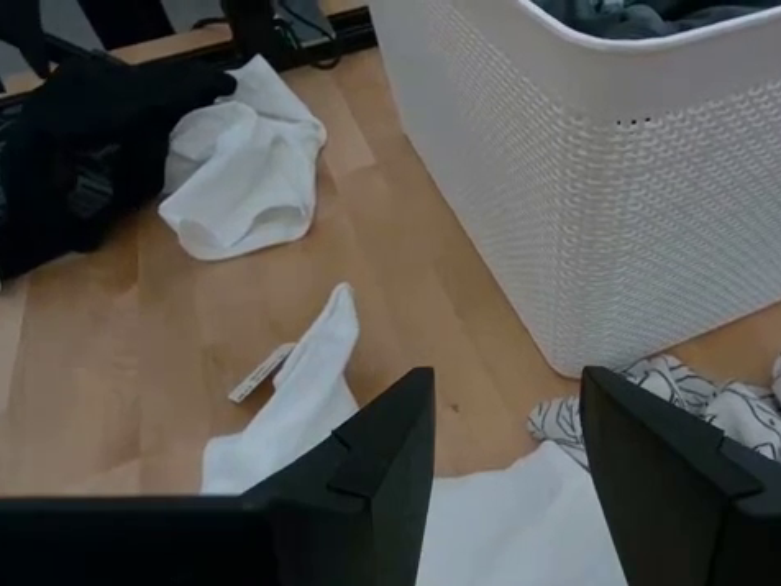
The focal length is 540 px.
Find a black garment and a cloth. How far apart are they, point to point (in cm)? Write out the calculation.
Black garment: pixel (50, 173), depth: about 42.9 cm
Cloth: pixel (235, 210), depth: about 44.3 cm
Gap across the image: about 14.9 cm
Depth gap = 44.3 - 42.9 = 1.4 cm
Total distance = sqrt(gap across the image^2 + depth gap^2) = sqrt(14.9^2 + 1.4^2) = 15.0 cm
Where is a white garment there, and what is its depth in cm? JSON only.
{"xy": [516, 535], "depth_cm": 25.2}
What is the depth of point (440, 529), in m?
0.27
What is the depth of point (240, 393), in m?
0.34
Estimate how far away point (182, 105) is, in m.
0.48
